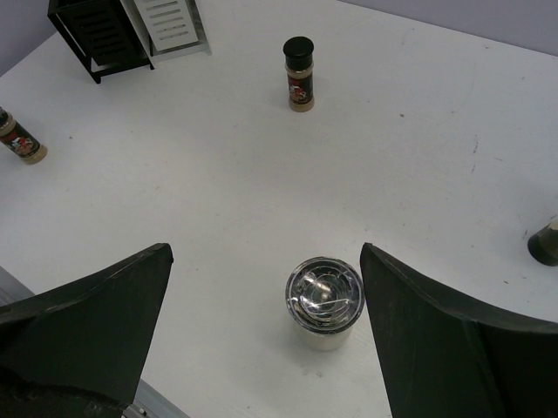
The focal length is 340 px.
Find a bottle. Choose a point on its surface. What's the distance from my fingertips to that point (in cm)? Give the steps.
Where the fingertips would meet: pixel (264, 252), depth ≈ 14.9 cm
Bottle: pixel (297, 50), depth ≈ 44.5 cm
Ahead = object depth - fingertip depth = 44.5 - 14.9 = 29.6 cm
Right of the fingertips ≈ 3.1 cm
Down from the fingertips ≈ -23.2 cm
Distance = √(ahead² + right² + down²) = √(29.6² + 3.1² + (-23.2)²) = 37.7 cm
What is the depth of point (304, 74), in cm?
47.0
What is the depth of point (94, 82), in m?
0.62
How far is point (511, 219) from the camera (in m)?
0.42
